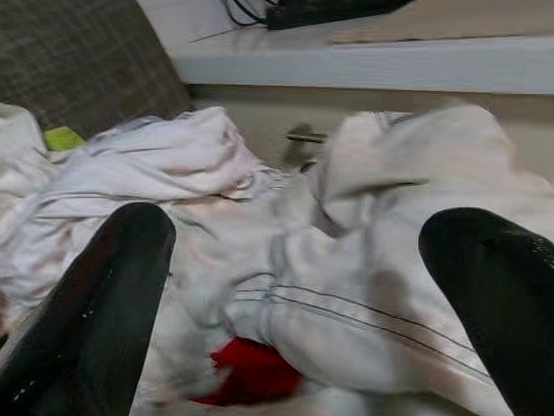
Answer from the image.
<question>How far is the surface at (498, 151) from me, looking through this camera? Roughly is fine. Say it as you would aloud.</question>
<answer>Twenty-one centimetres.</answer>
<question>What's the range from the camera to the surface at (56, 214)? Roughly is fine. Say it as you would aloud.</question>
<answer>Twenty-six centimetres.</answer>
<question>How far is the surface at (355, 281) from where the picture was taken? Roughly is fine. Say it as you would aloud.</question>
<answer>Sixteen centimetres.</answer>
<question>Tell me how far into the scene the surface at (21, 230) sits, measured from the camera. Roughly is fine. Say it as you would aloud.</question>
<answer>Twenty-five centimetres.</answer>
